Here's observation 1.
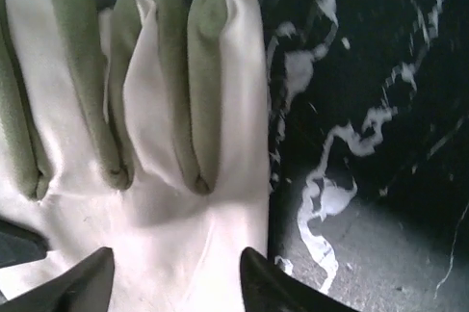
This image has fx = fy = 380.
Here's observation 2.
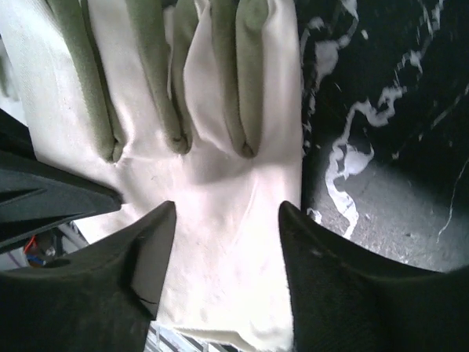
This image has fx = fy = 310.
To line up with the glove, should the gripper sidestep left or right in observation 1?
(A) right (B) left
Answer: (B)
